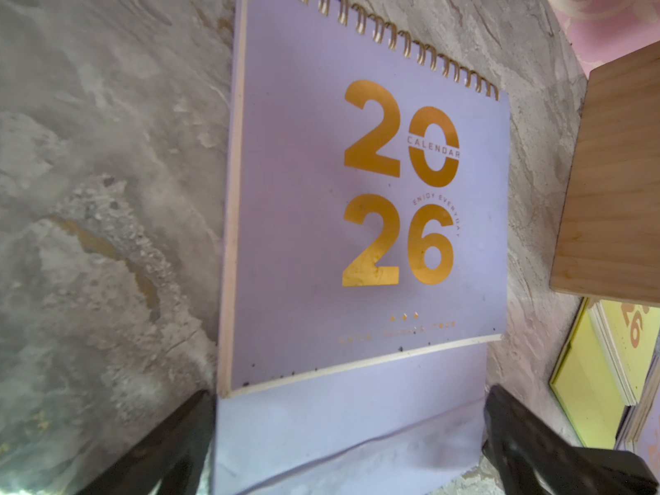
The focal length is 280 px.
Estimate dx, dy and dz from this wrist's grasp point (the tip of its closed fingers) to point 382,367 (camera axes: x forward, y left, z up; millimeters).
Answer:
(33, -17, -3)

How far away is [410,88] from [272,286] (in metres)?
0.102

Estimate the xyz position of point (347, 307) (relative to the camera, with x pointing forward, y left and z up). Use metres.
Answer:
(0.110, -0.007, -0.022)

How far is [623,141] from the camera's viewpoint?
0.647 ft

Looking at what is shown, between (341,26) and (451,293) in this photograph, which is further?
(451,293)

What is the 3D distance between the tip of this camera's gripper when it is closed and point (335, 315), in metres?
0.028

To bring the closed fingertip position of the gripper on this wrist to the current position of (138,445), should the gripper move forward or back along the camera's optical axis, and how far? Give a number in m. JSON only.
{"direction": "back", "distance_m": 0.022}

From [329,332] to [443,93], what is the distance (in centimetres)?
12.0

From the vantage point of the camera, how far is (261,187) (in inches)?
3.69

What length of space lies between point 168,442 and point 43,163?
7.9 centimetres

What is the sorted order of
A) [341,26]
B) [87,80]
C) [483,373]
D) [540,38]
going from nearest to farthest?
[87,80] → [341,26] → [483,373] → [540,38]

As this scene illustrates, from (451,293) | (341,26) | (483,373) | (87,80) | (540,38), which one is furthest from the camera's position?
(540,38)

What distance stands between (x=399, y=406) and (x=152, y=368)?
0.105 m

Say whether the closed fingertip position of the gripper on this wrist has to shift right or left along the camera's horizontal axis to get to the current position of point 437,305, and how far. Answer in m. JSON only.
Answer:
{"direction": "right", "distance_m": 0.046}

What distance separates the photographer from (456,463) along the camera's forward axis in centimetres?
15.9

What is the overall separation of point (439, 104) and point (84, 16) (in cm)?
13.4

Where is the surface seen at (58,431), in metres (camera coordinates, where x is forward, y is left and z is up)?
(0.086, 0.077, -0.049)

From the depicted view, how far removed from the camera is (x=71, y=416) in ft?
0.285

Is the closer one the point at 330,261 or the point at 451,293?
the point at 330,261

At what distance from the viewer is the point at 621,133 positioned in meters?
0.200

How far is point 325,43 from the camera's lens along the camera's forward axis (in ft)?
0.343

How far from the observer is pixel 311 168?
10.2 cm

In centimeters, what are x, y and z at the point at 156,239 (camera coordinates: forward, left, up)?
(9.5, 5.6, 0.3)

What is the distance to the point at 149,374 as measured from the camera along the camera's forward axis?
0.311 ft

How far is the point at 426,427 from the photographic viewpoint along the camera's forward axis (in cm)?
14.3

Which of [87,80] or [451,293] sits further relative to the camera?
[451,293]

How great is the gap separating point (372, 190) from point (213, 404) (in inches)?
3.70
